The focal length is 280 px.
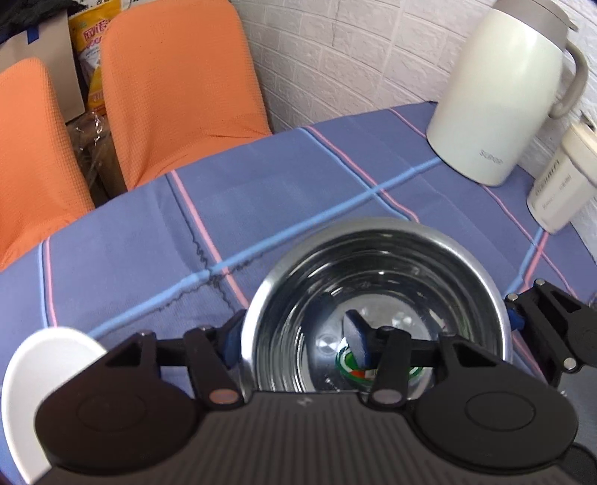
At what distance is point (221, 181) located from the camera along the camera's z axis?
0.779 feet

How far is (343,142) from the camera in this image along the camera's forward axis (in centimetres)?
29.3

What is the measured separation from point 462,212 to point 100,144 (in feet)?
2.908

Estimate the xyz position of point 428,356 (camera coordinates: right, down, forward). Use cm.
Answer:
(4.4, 4.0, 9.1)

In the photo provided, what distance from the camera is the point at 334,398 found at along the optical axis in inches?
2.44

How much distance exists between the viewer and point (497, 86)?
205 millimetres

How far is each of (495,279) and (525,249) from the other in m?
0.083

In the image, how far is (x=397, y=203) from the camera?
0.819 ft

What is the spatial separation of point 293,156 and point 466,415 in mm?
260

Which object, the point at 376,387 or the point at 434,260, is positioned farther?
the point at 434,260

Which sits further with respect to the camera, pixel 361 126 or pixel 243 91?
pixel 243 91

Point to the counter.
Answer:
(149, 231)

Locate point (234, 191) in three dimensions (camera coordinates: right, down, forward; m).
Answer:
(-0.064, -0.049, 0.232)

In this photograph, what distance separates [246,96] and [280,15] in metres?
0.291

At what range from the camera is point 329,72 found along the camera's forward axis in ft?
1.897

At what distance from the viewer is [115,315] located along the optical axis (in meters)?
0.156

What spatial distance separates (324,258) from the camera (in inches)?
5.74

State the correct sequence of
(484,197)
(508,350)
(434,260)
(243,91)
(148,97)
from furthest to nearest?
(243,91), (148,97), (484,197), (434,260), (508,350)
